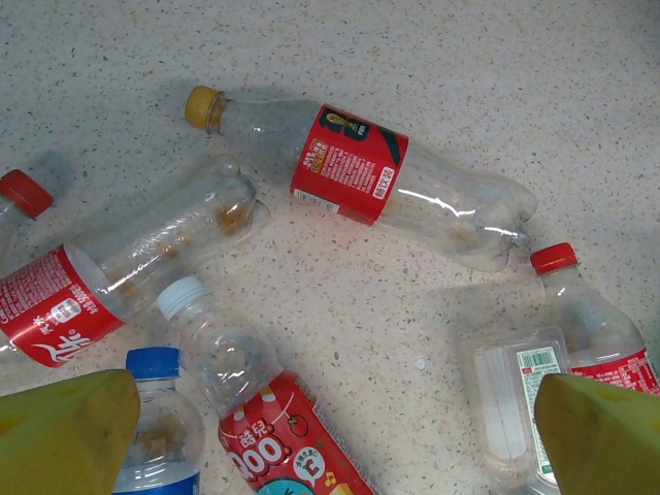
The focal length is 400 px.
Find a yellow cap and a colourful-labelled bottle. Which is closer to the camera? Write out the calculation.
Yellow cap: pixel (200, 98), depth ≈ 27.7 cm
Colourful-labelled bottle: pixel (275, 433), depth ≈ 21.6 cm
Comparison: 21.6 < 27.7
Answer: colourful-labelled bottle
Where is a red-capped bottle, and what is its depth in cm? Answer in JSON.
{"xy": [605, 344], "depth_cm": 26.2}
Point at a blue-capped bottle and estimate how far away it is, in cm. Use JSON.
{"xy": [161, 464], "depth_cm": 21.3}
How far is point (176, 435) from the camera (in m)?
0.23
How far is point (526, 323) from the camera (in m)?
0.32
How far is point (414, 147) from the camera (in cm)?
27.2
